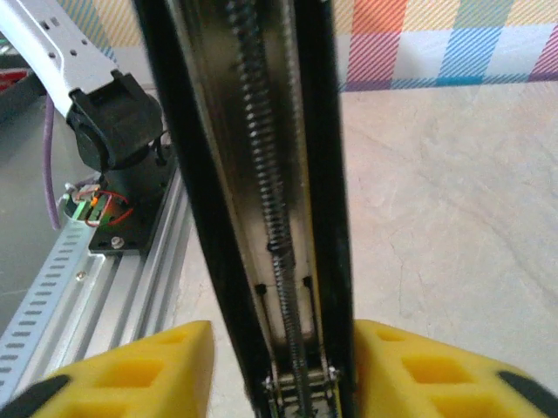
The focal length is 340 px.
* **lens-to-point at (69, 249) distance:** 16 in
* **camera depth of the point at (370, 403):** 3 in
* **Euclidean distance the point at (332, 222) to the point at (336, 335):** 1 in
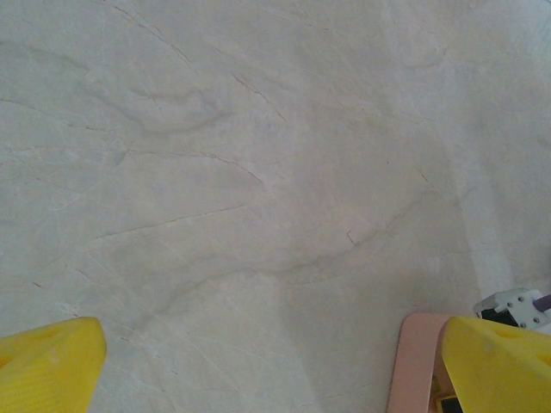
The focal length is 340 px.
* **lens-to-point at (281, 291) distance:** 10 in
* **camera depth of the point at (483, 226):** 13 in
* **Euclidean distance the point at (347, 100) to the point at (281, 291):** 7 in
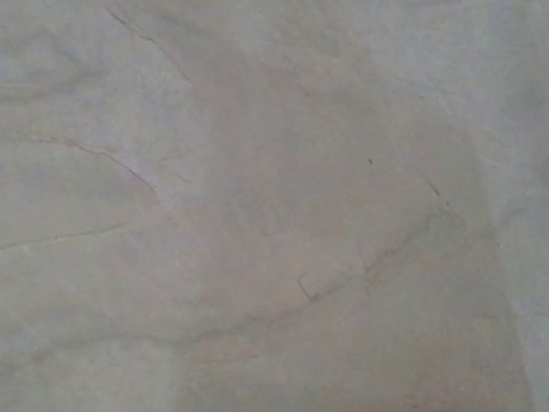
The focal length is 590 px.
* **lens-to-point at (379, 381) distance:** 12 in
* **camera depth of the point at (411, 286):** 13 in
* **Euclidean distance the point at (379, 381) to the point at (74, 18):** 9 in
